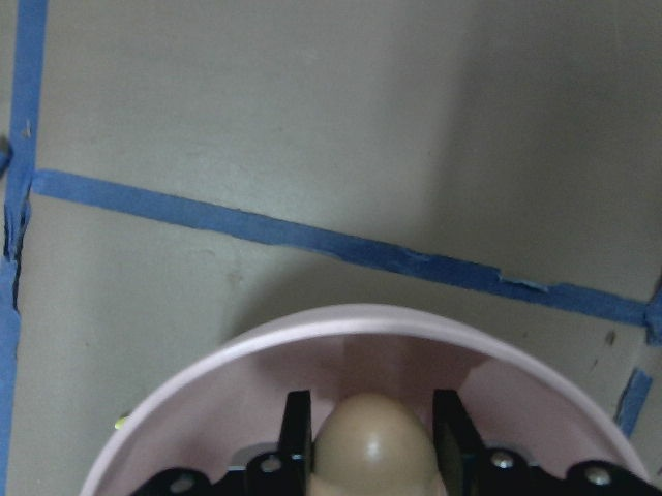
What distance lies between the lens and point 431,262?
173 millimetres

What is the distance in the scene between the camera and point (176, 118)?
0.17 meters

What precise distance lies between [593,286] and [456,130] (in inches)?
2.99

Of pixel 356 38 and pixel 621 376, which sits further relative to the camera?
pixel 621 376

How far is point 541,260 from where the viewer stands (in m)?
0.17

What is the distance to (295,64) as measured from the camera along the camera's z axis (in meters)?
0.16

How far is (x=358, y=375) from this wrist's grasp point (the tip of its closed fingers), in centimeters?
1.9

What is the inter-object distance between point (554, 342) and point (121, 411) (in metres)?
0.17

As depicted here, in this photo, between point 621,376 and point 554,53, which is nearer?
point 554,53

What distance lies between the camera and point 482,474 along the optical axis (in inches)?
4.27

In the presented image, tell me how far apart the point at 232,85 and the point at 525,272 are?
12.3cm

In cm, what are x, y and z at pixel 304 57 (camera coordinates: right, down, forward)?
(-1.0, -6.4, 16.0)

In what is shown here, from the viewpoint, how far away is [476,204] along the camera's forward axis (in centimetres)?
16.9

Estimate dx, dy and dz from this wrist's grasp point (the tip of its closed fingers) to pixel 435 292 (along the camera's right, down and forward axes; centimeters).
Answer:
(2.5, -4.2, 1.5)

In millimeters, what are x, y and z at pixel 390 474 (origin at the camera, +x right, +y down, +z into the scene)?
(17, 66, 141)

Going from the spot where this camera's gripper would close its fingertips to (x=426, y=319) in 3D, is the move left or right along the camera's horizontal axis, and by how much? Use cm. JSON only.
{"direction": "right", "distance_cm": 1.8}

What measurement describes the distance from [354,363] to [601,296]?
3.68 inches

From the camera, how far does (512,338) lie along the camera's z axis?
7.03 inches

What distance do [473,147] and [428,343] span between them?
7.0 cm

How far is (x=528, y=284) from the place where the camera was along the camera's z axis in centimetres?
17.4

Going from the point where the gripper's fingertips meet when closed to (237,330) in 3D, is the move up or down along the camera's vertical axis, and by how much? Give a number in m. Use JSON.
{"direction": "up", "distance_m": 0.027}

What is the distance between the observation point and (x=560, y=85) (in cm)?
16.0

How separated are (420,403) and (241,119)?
12.0cm

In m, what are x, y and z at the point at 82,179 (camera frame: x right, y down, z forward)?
(-0.089, -0.025, 0.170)
